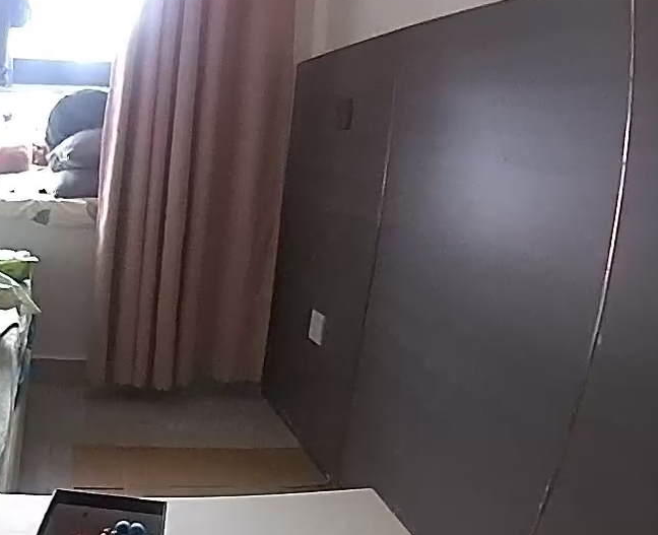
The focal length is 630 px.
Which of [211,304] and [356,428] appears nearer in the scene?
[356,428]

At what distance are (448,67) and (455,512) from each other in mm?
894

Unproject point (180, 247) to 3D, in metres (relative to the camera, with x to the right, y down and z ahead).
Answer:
(-0.461, -0.068, 1.928)

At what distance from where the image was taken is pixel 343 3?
6.225 feet

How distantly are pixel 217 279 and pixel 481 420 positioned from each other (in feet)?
3.815

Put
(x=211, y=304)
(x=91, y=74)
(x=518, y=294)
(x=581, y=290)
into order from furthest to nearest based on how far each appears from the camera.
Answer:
(x=91, y=74)
(x=211, y=304)
(x=518, y=294)
(x=581, y=290)

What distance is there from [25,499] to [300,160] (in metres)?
1.601

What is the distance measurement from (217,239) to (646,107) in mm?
1476

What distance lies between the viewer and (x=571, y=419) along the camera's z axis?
2.918 ft

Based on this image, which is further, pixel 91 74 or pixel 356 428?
pixel 91 74

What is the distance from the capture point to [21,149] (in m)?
2.393

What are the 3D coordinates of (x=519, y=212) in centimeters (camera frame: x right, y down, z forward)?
(33.4, -10.6, 105.7)

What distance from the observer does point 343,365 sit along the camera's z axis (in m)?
1.639

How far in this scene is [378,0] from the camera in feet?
5.475

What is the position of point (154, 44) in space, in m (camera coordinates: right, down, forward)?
(-0.486, -0.703, 1.784)

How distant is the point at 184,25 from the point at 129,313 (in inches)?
36.94

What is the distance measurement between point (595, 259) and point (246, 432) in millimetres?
1300

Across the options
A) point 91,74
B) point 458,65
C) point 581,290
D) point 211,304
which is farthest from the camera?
point 91,74

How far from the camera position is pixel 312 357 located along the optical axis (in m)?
1.838

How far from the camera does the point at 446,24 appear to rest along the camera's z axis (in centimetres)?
128.1

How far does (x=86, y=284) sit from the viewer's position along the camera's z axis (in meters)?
1.957

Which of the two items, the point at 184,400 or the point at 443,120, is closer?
the point at 443,120

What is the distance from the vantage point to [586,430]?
85.3 centimetres
